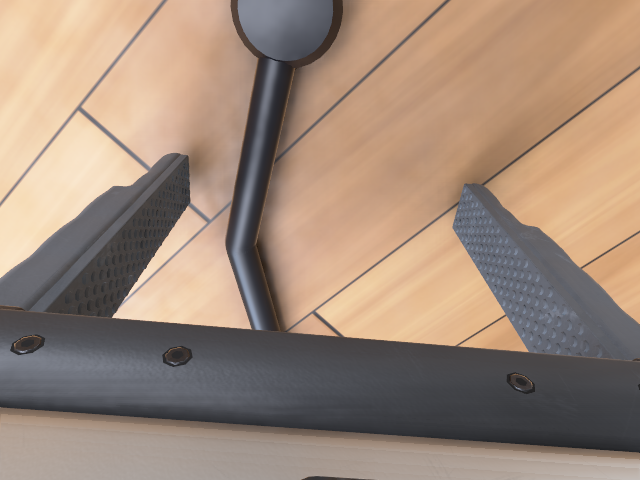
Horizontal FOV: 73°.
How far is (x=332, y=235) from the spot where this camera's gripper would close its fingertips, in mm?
33

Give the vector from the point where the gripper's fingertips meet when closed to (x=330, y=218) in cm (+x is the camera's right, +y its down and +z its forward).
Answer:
(0.3, 1.1, 2.0)

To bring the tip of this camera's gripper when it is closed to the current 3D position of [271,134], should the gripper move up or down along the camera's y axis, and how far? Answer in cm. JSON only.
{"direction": "up", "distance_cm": 2.3}

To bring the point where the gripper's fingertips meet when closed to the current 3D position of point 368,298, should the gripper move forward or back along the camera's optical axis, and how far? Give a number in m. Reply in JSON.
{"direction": "forward", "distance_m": 0.045}

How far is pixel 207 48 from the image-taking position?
18.9 centimetres

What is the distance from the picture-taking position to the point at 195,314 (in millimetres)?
257

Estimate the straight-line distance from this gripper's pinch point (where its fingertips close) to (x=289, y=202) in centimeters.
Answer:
2.5

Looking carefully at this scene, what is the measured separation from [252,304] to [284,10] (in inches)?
5.56

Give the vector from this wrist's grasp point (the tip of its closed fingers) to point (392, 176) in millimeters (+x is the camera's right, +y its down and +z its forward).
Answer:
(34, -9, 10)

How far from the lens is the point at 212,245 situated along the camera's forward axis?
0.770 ft

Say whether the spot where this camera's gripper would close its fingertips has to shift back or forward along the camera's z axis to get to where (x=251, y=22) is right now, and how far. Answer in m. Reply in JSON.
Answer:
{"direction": "back", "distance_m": 0.043}

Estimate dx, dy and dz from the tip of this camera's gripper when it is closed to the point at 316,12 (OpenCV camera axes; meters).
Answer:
(-0.004, -0.063, -0.045)

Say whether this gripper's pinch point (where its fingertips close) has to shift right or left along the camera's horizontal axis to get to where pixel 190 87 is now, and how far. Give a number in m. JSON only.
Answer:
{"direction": "left", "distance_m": 0.062}

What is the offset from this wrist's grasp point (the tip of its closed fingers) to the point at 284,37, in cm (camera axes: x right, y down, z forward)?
(-1.7, -5.5, -4.0)

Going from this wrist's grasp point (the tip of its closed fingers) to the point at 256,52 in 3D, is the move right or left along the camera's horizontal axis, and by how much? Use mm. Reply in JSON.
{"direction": "left", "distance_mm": 28}

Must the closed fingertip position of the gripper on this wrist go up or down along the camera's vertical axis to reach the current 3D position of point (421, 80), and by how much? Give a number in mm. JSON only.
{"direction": "up", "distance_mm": 49}

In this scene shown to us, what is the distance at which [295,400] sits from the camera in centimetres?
6.6

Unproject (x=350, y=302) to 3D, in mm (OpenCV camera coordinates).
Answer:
(18, 37, 253)
